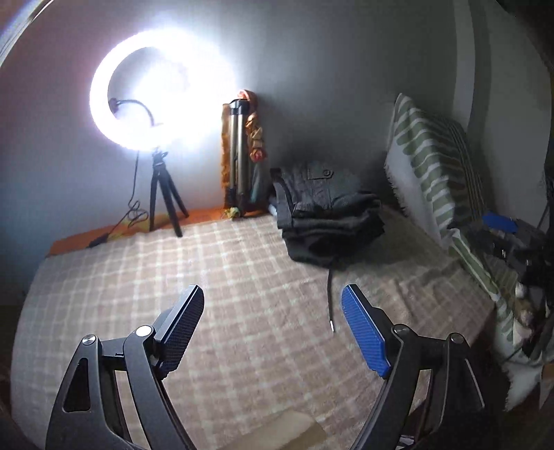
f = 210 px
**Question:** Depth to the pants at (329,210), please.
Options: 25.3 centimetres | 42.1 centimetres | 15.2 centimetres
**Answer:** 42.1 centimetres

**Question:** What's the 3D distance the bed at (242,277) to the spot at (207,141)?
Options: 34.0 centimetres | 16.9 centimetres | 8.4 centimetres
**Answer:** 34.0 centimetres

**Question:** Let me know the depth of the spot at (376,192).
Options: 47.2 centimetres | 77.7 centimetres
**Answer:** 77.7 centimetres

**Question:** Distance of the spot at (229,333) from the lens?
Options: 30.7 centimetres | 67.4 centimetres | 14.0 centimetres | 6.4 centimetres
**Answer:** 30.7 centimetres

